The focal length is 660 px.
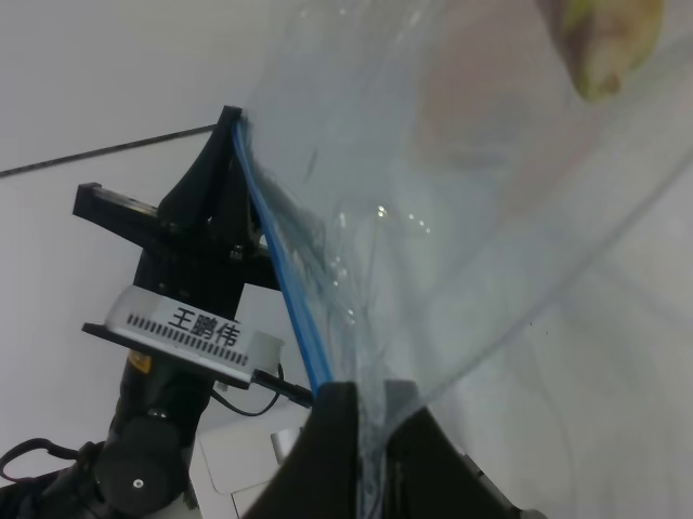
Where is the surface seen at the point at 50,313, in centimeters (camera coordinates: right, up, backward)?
(-32.0, -5.6, -71.5)

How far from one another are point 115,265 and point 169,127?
164mm

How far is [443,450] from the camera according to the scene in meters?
0.09

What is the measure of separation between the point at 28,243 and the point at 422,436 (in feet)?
2.25

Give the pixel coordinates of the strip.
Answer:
[285, 285]

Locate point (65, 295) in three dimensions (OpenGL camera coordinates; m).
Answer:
(-0.304, -0.038, -0.714)

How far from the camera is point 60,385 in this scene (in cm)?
74.7

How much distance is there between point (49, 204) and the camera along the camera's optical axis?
0.68m

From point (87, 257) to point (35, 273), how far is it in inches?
2.12

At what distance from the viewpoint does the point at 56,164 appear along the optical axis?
66.0 centimetres

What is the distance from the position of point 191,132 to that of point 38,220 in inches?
7.12

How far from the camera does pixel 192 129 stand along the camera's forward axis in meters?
0.68

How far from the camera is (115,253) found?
71.2cm

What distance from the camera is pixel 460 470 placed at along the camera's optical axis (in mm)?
87

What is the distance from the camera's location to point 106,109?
2.120 feet
